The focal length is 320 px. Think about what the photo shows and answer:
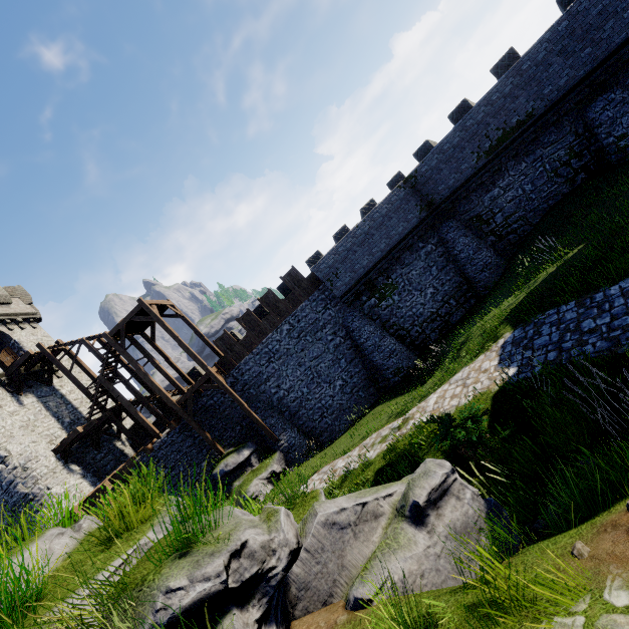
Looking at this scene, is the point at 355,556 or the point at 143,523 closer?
the point at 355,556

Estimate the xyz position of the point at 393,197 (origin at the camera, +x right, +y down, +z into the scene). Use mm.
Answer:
(4964, -7301, 20113)

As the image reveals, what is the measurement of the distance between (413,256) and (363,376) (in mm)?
8440

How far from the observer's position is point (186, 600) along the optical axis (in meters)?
2.62

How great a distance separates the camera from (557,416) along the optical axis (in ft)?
19.3

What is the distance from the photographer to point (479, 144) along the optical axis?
1739cm

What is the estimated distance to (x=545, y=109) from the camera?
15408mm

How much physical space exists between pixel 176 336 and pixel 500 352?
667 inches

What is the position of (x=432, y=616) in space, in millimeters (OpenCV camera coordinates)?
(980, 2495, 2636)

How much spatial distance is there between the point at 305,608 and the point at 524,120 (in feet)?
68.0

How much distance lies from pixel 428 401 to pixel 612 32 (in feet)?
55.5

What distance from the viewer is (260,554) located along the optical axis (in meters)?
3.11

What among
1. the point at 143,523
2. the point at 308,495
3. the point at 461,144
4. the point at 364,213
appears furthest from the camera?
the point at 364,213

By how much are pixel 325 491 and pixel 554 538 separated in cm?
888

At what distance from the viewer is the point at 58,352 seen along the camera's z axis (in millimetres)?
22576

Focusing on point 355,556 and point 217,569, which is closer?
point 217,569

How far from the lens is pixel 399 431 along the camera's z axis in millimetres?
10486

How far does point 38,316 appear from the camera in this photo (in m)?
26.3

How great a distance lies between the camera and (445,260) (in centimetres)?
2082

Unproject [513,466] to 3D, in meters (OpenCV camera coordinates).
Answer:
(3.70, 2.84, 5.98)

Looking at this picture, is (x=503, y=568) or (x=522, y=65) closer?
(x=503, y=568)

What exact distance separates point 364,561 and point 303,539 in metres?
0.80

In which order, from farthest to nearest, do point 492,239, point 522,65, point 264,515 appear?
point 492,239
point 522,65
point 264,515
